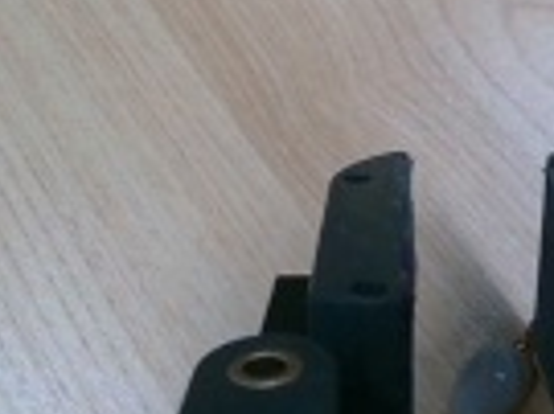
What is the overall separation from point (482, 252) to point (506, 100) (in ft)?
0.083

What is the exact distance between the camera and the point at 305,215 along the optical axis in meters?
0.126

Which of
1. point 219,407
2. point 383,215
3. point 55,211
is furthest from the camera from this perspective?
point 55,211

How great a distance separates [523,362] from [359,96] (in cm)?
4.8

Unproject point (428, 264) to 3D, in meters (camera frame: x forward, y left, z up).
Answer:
(0.118, -0.021, -0.008)

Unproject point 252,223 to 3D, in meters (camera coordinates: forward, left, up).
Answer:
(0.126, 0.003, -0.002)

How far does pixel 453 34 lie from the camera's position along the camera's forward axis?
5.35 inches

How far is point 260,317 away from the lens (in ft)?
0.394

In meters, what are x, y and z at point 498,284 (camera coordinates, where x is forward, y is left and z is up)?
(0.115, -0.029, -0.010)

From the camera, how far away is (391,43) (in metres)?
0.138

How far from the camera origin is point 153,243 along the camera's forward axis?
0.419 ft

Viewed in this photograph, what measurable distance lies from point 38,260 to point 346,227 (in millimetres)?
60

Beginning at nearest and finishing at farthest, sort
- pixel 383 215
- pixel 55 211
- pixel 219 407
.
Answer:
pixel 219 407
pixel 383 215
pixel 55 211

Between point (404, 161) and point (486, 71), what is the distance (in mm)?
37

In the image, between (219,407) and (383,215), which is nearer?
(219,407)

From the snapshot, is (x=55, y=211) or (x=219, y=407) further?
(x=55, y=211)

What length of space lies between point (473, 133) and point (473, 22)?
0.068ft

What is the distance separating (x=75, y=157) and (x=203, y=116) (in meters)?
0.020

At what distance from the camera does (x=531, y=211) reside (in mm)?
119

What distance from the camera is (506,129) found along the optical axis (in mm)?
126

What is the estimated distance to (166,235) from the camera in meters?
0.128

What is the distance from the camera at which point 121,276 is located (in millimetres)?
126
